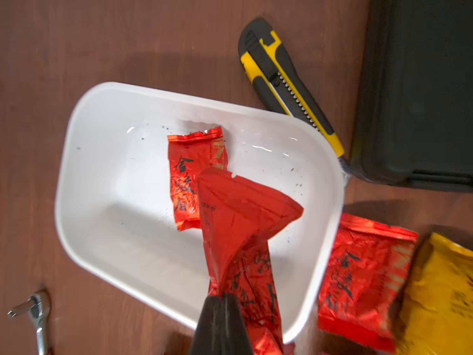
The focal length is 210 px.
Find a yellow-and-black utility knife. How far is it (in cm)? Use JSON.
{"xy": [285, 96], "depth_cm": 19.4}
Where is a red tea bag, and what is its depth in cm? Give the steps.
Pixel: (372, 253)
Opposite edges: (352, 340), (382, 224)
Size in the image = √((382 − 352)² + (340 − 224)²) = 120 px
Actual size ≈ 9.1 cm
Depth = focal length × actual size / size in the image = 210 × 9.1 / 120 = 15.9 cm
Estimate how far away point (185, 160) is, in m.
0.193
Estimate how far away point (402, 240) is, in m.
0.165
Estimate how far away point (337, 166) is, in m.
0.135
